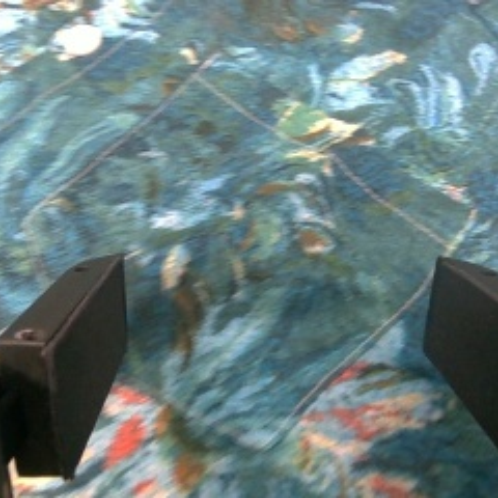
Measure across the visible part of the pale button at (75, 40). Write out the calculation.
Physical size ≈ 1.7 cm
Edges: (55, 46), (101, 34)
Size in the image = √((101 − 55)² + (46 − 34)²) = 48 px
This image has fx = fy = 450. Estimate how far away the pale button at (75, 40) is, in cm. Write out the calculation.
Depth = focal length × physical size / size in the image = 450 × 1.7 / 48 = 15.9 cm
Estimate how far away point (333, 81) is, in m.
0.150
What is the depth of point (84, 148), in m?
0.144
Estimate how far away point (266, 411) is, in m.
0.107
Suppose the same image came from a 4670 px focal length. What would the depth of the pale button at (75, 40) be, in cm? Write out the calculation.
Depth = focal length × physical size / size in the image = 4670 × 1.7 / 48 = 165.4 cm
